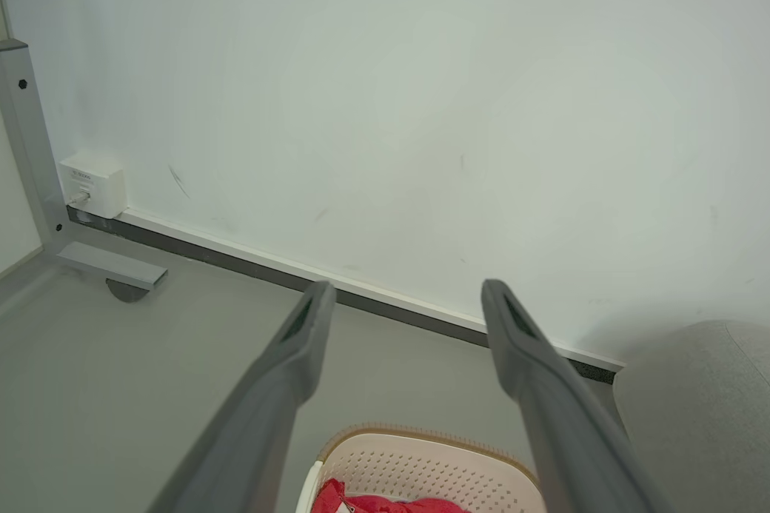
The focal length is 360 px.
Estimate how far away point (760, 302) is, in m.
0.676
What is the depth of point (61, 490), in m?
0.409
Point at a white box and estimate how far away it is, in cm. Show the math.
Pixel: (93, 186)
Edges: (89, 152), (96, 215)
Size in the image = sqrt((96 - 89)**2 + (215 - 152)**2) = 63 px
True size ~ 11.3 cm
Depth = focal length * true size / size in the image = 360 * 11.3 / 63 = 64.6 cm
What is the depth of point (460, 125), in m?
0.551
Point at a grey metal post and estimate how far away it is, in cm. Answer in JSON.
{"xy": [21, 128], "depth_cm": 44.7}
